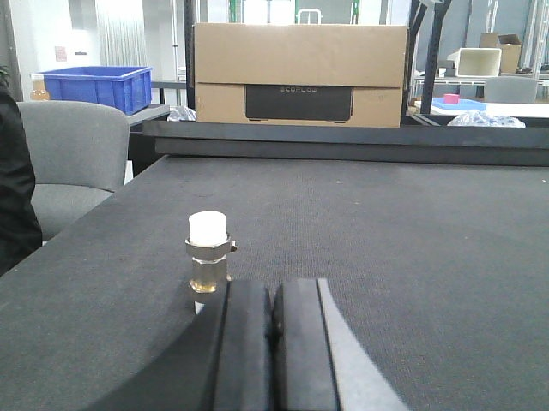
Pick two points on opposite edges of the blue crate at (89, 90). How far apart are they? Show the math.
Real span ≈ 37.0 cm
Edge pixels: (46, 90), (150, 90)
Span in the image = 150 - 46 = 104 px
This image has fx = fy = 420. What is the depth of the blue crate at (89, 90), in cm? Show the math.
Distance = focal length × real span / span in the image = 420 × 37.0 / 104 = 149.4 cm
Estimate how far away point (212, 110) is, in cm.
90.0
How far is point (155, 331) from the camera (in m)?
0.352
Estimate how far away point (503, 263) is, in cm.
48.3
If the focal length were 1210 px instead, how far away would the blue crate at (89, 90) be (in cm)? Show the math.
Distance = focal length × real span / span in the image = 1210 × 37.0 / 104 = 430.5 cm
